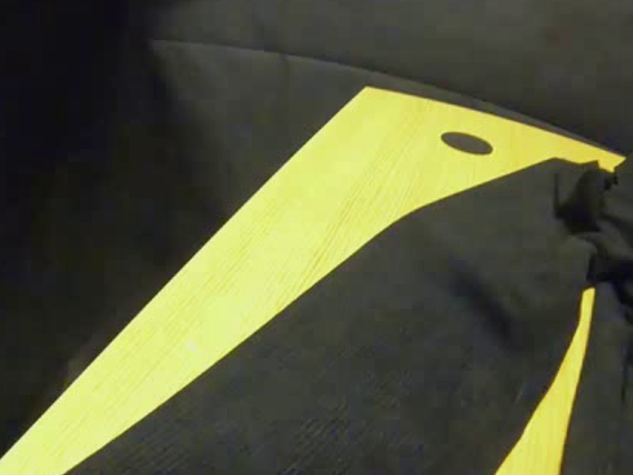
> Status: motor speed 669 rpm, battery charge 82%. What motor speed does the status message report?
The motor speed is 669 rpm.
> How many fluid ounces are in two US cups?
16 fluid ounces
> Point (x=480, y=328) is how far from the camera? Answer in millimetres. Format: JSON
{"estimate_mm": 219}
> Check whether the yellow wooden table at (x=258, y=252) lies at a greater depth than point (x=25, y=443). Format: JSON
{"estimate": true}
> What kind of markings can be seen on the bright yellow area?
It has fine, thin lines running along it, like grain.
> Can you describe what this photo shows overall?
A bright yellow, wood-like surface shows between large areas of dark, cloth-like material. A dark oval sits on the yellow part near the top, and some of the dark material is bunched up at the right. A smaller strip of yellow shows at the lower right.
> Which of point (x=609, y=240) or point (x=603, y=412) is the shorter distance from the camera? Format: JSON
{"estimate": "point (x=603, y=412)"}
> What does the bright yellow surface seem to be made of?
It seems to be made of wood.
